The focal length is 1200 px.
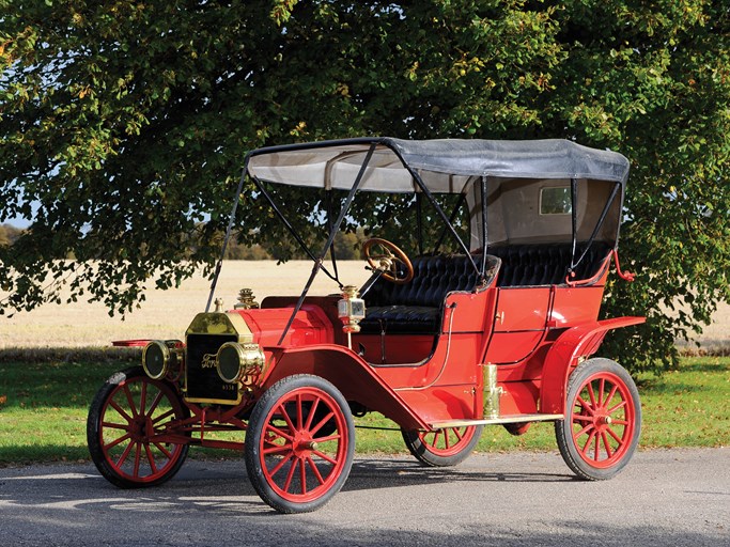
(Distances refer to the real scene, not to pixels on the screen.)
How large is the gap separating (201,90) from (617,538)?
433 inches

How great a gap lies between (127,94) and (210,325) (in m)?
8.43

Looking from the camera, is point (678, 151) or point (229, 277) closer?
point (678, 151)

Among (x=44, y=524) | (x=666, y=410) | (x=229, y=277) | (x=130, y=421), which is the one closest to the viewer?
(x=44, y=524)

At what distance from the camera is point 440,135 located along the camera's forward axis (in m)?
16.2

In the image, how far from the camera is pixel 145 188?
17.4 m

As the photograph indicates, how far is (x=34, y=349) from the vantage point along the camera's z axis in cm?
2352

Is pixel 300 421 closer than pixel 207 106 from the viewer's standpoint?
Yes

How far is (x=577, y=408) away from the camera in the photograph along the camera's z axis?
523 inches

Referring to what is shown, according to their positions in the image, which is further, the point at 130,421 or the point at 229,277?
the point at 229,277

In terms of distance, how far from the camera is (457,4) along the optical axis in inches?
591

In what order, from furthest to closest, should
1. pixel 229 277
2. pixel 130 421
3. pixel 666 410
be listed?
pixel 229 277, pixel 666 410, pixel 130 421

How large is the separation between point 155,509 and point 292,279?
1562 inches

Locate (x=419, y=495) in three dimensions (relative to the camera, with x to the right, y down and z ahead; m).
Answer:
(0.38, 1.56, 8.45)

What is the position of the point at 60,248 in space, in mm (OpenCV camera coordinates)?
(-4452, -367, 17500)

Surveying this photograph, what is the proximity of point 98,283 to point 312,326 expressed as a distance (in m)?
11.0

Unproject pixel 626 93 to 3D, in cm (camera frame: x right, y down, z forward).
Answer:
(336, -231, 1537)

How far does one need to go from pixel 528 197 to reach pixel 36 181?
8.01 metres

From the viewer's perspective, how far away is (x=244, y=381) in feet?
25.8

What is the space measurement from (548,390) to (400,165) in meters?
2.42

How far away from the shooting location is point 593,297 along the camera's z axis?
984 cm

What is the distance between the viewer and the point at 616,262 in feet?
33.3

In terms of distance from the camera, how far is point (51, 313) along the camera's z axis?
33.9 m
